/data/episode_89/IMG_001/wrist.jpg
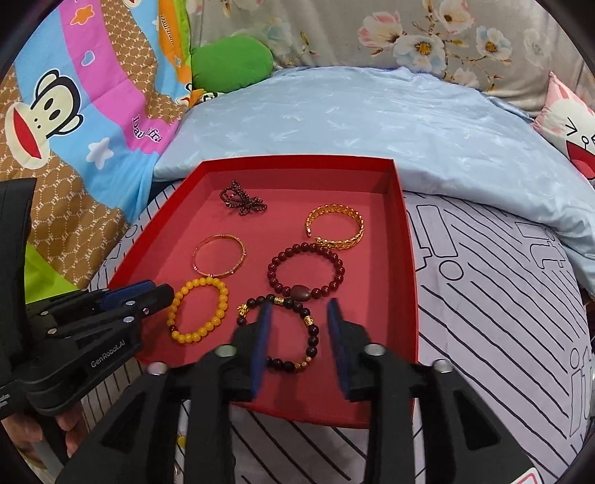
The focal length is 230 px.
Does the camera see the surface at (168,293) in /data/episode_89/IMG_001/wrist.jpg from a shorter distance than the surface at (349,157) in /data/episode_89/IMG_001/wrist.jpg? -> Yes.
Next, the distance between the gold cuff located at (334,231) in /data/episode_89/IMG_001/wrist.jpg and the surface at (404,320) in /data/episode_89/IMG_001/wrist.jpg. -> 120 millimetres.
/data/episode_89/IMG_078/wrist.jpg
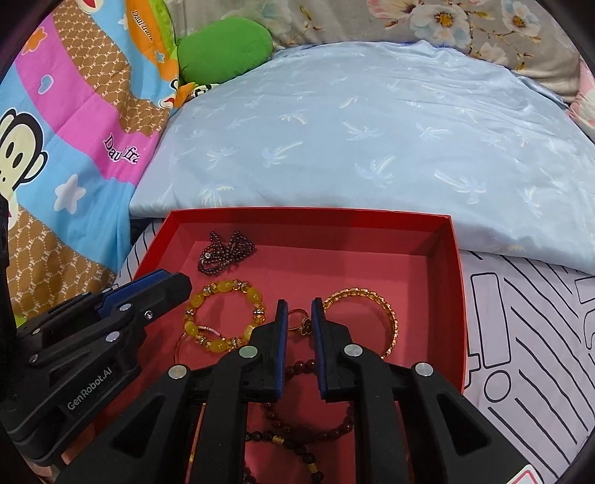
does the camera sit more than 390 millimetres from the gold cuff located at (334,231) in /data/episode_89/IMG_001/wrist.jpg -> No.
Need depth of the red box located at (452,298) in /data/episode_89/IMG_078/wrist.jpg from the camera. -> 110 millimetres.
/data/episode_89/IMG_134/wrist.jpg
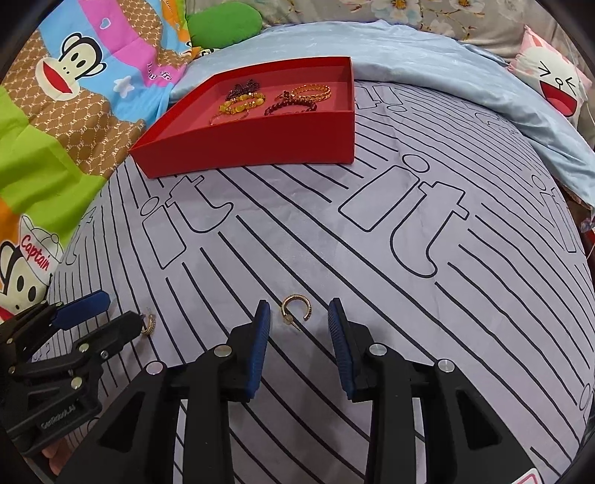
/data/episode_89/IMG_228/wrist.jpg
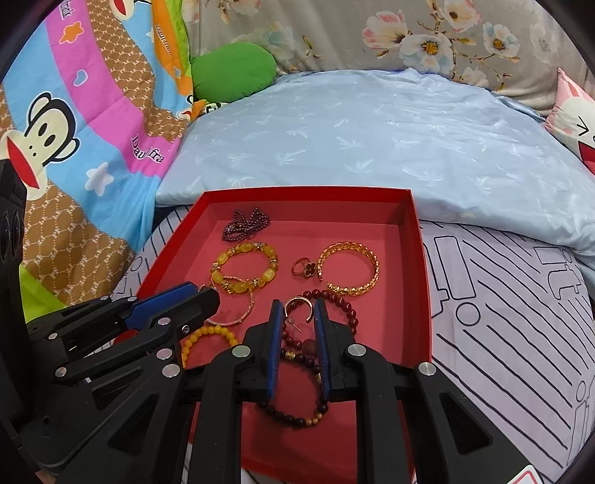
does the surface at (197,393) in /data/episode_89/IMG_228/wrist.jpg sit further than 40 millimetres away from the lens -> Yes.
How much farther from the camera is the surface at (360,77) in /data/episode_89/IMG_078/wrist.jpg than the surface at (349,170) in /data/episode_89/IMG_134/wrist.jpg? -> 157 millimetres.
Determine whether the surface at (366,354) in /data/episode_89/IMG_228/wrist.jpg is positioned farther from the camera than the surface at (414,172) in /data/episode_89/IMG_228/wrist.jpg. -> No.
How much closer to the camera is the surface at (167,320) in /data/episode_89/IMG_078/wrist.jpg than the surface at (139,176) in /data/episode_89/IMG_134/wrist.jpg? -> 58 millimetres.
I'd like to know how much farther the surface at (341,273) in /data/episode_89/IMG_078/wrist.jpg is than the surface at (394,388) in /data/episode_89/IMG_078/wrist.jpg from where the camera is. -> 111 millimetres.
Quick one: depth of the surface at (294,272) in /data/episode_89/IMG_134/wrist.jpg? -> 143 millimetres.
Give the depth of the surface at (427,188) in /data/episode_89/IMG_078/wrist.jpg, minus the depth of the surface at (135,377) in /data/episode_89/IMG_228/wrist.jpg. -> 102 millimetres.
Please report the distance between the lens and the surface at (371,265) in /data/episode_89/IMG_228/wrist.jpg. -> 210 millimetres.
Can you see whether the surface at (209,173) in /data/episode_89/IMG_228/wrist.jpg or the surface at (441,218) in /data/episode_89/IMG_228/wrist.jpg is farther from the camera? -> The surface at (209,173) in /data/episode_89/IMG_228/wrist.jpg.
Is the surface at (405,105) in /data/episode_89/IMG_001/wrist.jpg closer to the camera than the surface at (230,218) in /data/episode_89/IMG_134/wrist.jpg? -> No.
